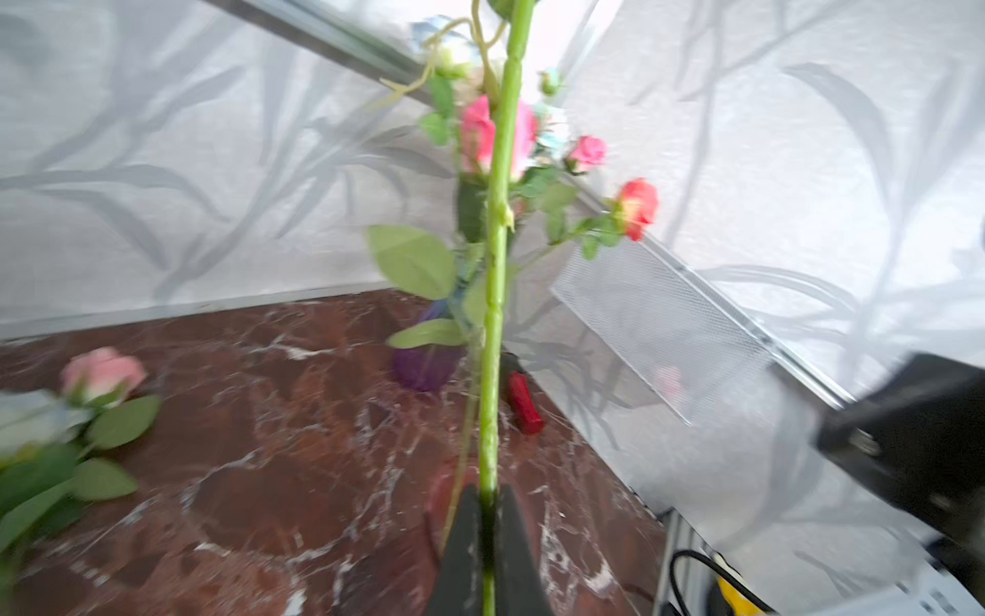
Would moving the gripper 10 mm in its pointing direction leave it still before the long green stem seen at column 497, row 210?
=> Yep
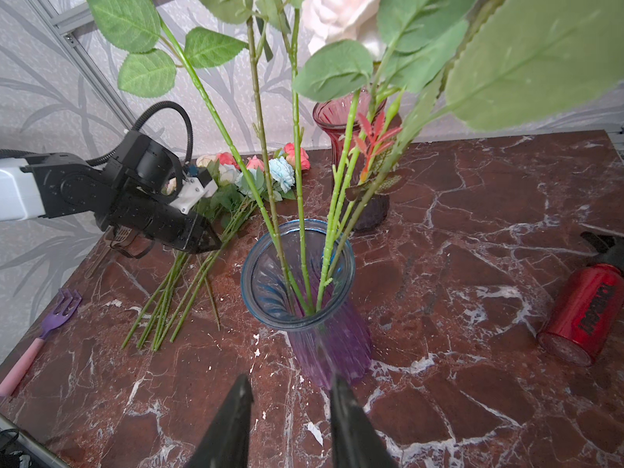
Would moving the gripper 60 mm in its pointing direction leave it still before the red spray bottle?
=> Yep
